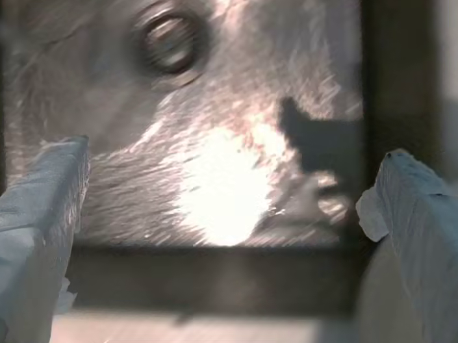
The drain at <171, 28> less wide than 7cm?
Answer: no
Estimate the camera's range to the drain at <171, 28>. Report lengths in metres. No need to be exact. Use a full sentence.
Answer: The drain at <171, 28> sits 0.56m from the camera.
